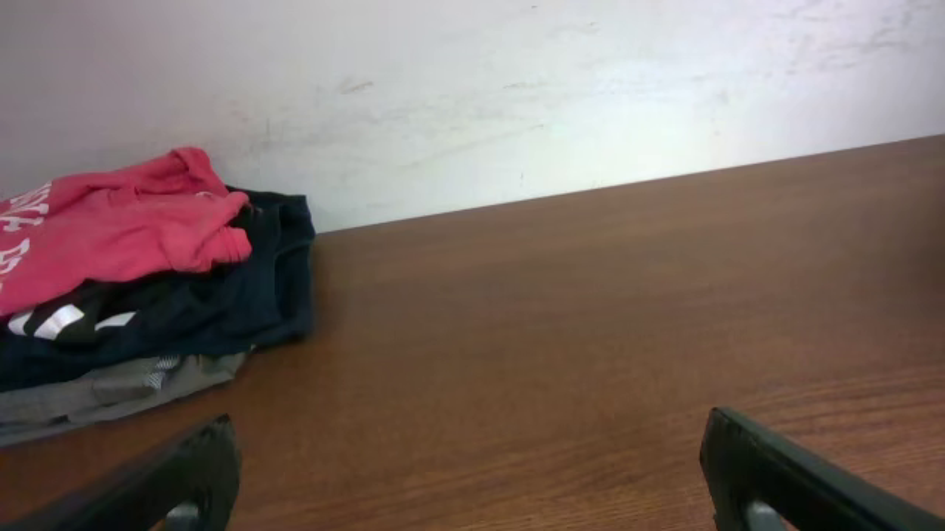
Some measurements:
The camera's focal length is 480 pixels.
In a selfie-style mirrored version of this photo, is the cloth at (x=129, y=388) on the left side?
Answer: no
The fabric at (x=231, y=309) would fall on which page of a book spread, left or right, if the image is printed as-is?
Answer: left
